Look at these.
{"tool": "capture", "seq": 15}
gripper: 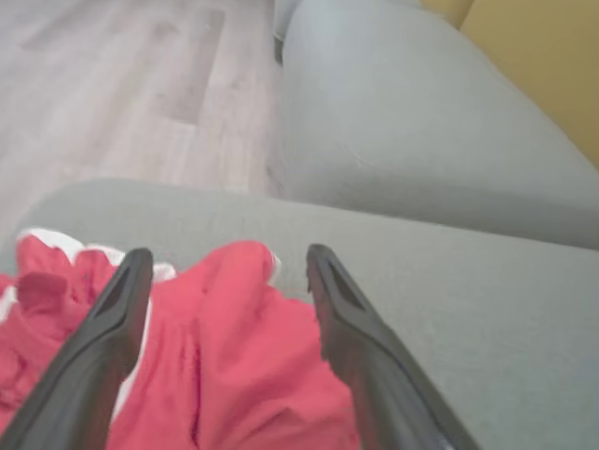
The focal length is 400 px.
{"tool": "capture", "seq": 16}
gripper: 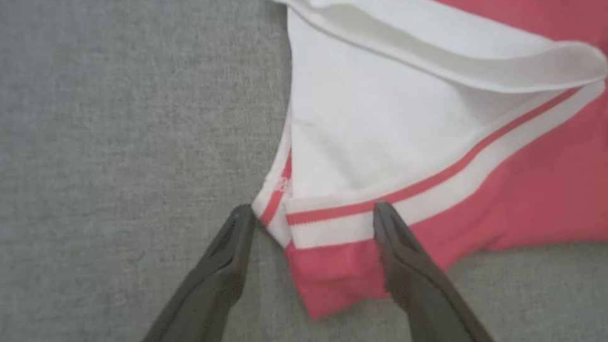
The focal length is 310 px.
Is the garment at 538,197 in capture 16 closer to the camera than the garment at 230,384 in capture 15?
yes
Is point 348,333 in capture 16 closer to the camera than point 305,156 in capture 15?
yes
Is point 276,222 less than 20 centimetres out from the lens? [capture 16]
yes
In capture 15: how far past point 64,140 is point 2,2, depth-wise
57.2 centimetres
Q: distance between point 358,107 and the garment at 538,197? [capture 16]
9.4 centimetres
